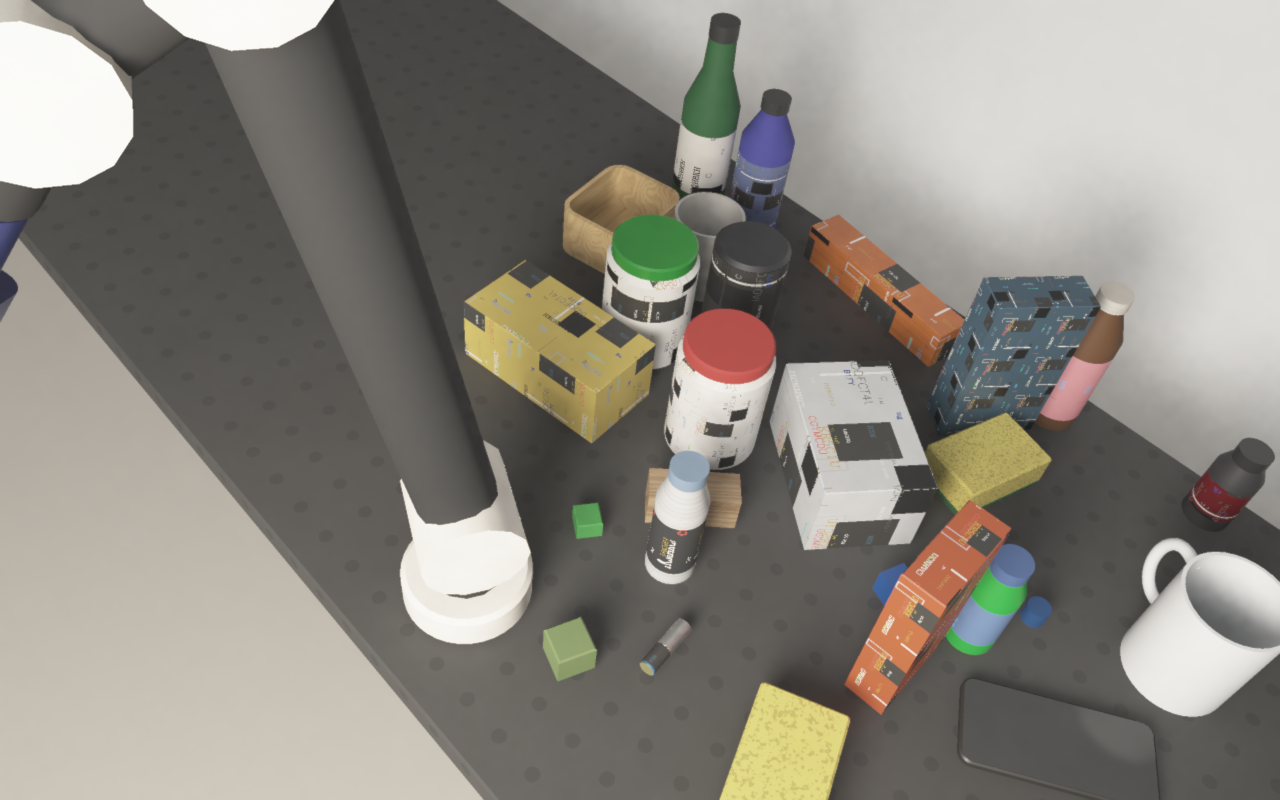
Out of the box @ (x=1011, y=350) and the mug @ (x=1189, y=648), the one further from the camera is the box.
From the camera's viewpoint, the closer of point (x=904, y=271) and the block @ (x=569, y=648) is the block @ (x=569, y=648).
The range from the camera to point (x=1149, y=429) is 1328 millimeters.
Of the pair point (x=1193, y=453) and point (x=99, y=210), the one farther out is point (x=1193, y=453).
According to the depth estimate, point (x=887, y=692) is 795 millimeters from the camera.
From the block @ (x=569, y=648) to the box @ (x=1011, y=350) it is 463 millimeters.
